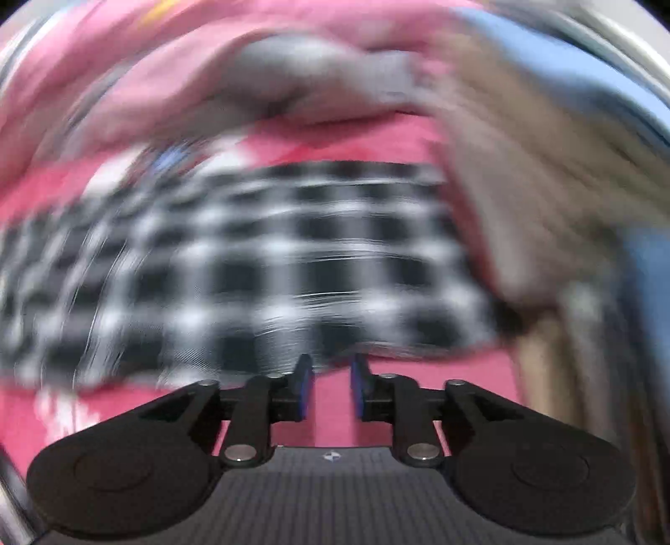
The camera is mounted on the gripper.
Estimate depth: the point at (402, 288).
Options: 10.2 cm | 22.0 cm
22.0 cm
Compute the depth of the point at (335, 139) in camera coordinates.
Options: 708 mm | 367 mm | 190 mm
367 mm
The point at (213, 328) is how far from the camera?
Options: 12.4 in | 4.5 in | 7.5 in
7.5 in
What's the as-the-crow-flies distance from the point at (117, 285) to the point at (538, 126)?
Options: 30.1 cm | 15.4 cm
30.1 cm
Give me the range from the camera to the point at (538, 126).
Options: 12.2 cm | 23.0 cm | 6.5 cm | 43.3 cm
12.2 cm
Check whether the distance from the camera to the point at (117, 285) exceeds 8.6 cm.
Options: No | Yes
Yes
